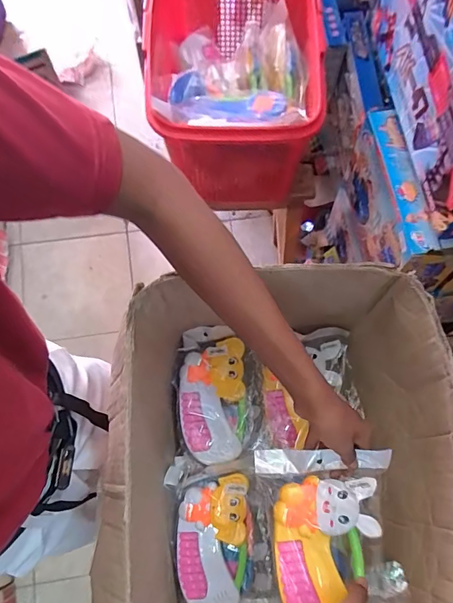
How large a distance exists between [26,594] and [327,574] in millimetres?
1147

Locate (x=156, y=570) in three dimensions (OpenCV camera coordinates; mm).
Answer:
(-96, 375, 503)

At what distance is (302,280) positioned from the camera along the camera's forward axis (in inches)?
18.67

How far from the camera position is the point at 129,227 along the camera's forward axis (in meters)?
1.590

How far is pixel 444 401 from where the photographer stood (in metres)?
0.413

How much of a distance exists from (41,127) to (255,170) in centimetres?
60.8

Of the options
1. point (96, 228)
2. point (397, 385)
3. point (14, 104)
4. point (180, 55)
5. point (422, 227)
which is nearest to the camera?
point (14, 104)

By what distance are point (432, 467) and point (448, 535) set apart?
0.245ft

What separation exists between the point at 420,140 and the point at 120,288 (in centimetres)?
112.6

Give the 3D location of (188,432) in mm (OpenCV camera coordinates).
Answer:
(-57, 211, 607)

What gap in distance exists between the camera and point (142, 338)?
1.656 ft

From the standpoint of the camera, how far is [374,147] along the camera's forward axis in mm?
728

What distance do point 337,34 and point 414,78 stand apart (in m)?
0.411

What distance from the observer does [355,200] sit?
0.833 m

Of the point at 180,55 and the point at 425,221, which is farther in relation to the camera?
the point at 180,55

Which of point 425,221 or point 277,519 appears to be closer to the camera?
point 277,519

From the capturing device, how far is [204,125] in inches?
28.00

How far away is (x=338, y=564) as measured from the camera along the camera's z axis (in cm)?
41.2

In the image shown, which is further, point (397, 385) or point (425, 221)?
point (425, 221)

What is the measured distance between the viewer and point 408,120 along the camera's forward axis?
67.8 cm

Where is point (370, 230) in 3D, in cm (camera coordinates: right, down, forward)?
(26.4, -11.3, 77.1)

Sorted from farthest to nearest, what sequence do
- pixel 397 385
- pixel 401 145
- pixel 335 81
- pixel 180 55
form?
pixel 335 81, pixel 180 55, pixel 401 145, pixel 397 385

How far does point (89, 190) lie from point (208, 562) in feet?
1.687
